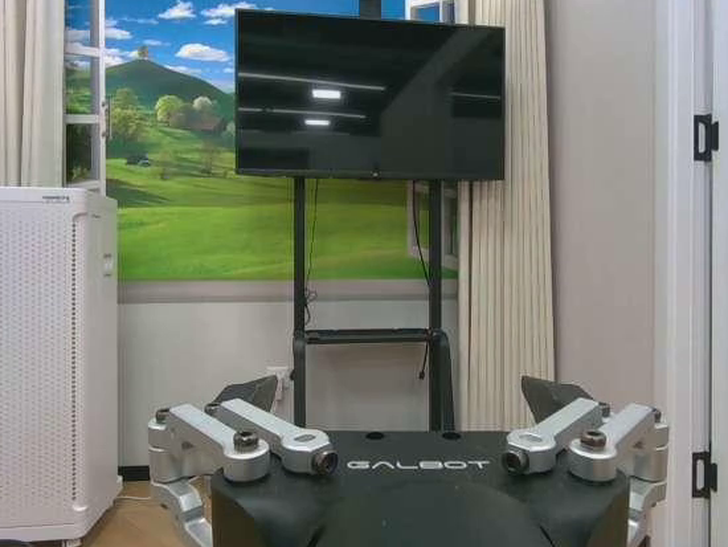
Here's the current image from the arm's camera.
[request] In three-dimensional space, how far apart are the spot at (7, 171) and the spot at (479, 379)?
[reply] 185 cm.
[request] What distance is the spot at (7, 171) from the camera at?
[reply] 179 cm.
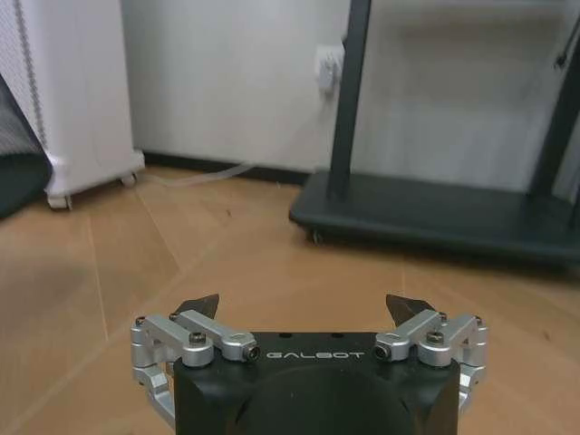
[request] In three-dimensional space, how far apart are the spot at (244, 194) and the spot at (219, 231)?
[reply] 28 cm.
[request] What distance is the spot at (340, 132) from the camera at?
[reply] 80 cm.
